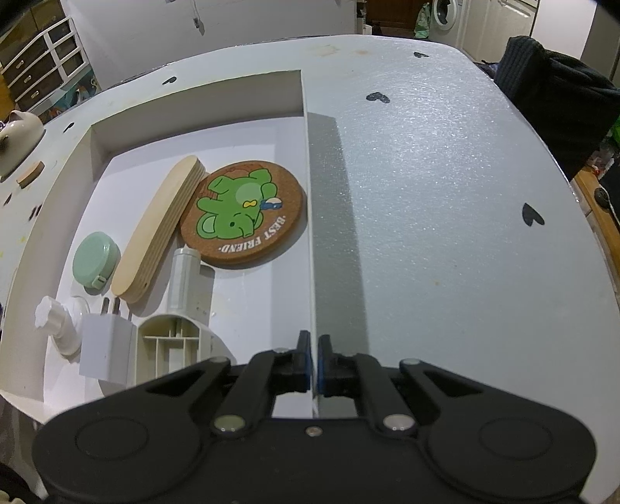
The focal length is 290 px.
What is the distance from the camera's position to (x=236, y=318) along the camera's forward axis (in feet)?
0.58

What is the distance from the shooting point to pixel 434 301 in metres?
0.17

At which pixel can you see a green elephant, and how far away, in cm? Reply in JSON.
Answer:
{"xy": [244, 217], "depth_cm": 20.1}

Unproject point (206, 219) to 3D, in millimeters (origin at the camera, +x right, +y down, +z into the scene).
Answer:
(-82, -37, 202)

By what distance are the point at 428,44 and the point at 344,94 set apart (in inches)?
11.22

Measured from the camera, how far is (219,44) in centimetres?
80.4

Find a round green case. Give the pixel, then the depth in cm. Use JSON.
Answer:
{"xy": [94, 257], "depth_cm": 18.8}

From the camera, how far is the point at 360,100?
280 mm

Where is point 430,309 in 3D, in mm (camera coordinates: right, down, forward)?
(73, 26, 173)

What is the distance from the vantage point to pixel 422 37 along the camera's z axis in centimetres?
206.9

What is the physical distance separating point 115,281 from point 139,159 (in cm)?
16.6

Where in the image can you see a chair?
(557, 104)

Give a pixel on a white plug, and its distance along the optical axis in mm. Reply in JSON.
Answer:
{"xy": [105, 348], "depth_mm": 145}

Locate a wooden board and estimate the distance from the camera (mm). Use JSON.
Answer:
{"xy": [159, 228], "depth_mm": 186}

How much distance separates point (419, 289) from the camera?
180 millimetres

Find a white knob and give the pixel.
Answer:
(52, 313)

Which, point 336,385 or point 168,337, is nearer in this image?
point 336,385

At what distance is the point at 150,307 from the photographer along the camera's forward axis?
0.600 ft

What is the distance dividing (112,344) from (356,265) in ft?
0.56

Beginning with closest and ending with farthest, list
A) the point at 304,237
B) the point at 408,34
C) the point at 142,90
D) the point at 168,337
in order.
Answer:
the point at 168,337
the point at 304,237
the point at 142,90
the point at 408,34

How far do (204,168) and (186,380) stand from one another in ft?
0.67

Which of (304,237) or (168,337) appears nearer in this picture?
(168,337)

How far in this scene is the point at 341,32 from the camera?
2.647ft
